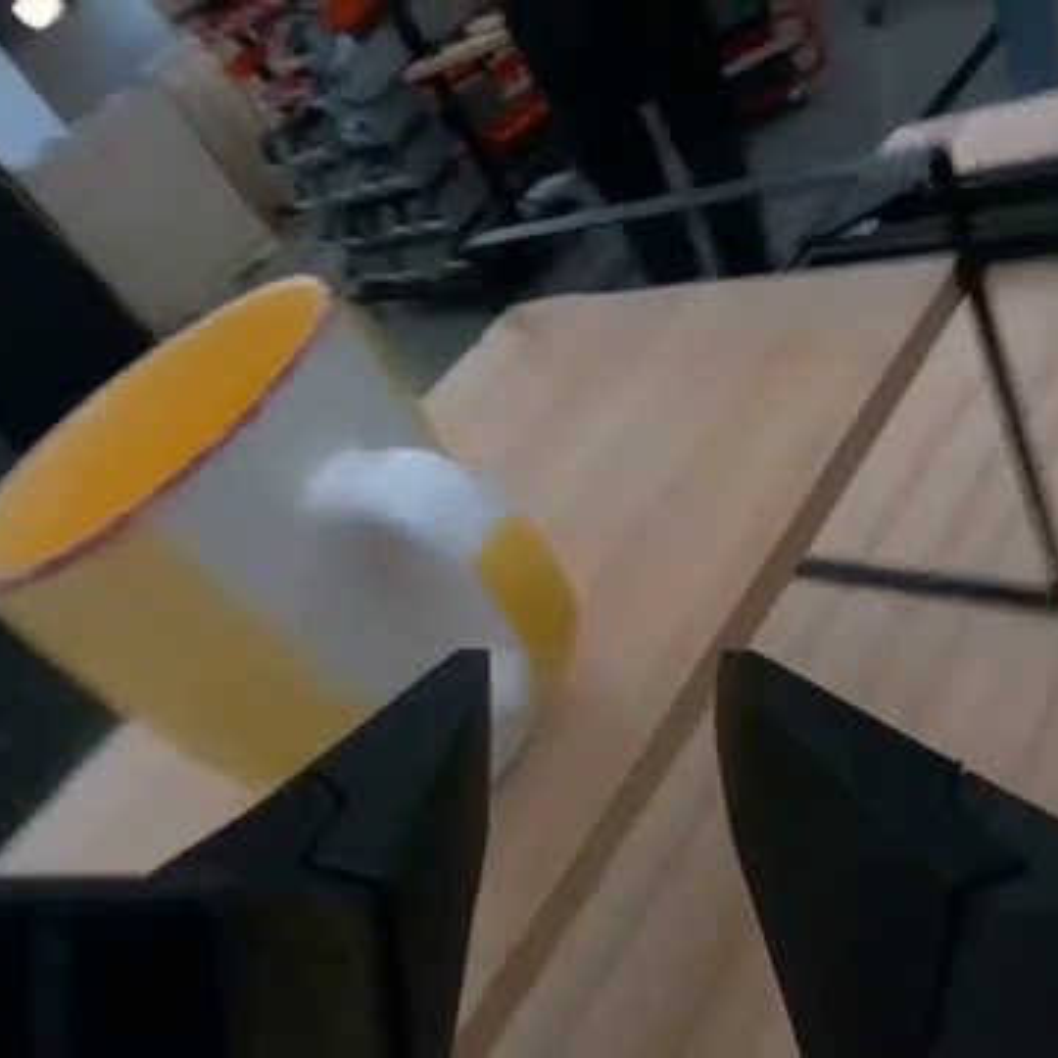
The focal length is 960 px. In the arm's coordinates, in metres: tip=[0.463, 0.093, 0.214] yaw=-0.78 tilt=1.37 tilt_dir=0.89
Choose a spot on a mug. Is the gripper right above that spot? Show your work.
Mug: pixel (251, 545)
Where the gripper would land: below the image
Gap right in the image: about -0.060 m
Gap up in the image: about 0.056 m
Image right, in the arm's axes = (cos(yaw), sin(yaw)) = (cos(-0.78), sin(-0.78)) = (0.711, -0.703)
Image up, in the arm's axes = (-sin(yaw), cos(yaw)) = (0.703, 0.711)
Move = gap right * image right + gap up * image up = -0.060 * (0.711, -0.703) + 0.056 * (0.703, 0.711) = (-0.003, 0.082) m
New position = tip + move = (0.463, 0.093) + (-0.003, 0.082) = (0.460, 0.175) m
Distance to move = sqrt((-0.003)^2 + 0.082^2) = 0.082 m
Lined up (within 0.02 m)? 0.082 >= 0.02, so no
